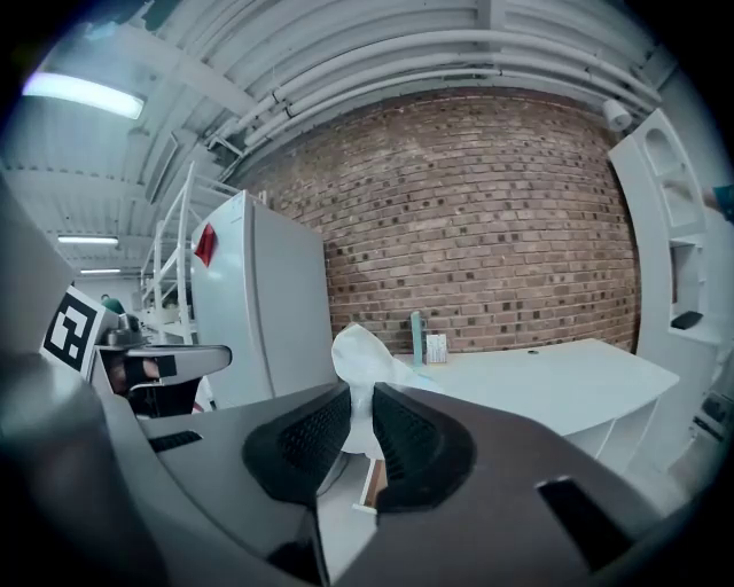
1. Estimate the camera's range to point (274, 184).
Around 114.6 cm.
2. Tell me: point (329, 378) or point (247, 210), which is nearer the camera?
Point (247, 210).
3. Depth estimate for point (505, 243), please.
Around 71.7 cm.
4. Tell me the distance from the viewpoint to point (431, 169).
Around 79.9 cm.
